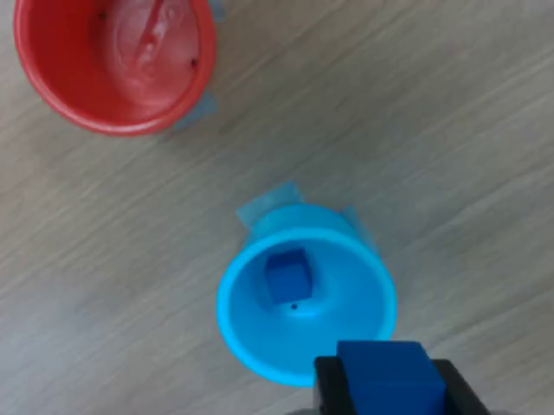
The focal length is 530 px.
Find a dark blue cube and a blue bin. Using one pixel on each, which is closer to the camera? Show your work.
Dark blue cube: at (393, 378), depth ≈ 14.2 cm
Blue bin: at (278, 336), depth ≈ 34.1 cm
Comparison: 14.2 < 34.1
Closer to the camera: dark blue cube
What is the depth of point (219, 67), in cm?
32.7
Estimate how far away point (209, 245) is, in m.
0.363
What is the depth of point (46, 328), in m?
0.385
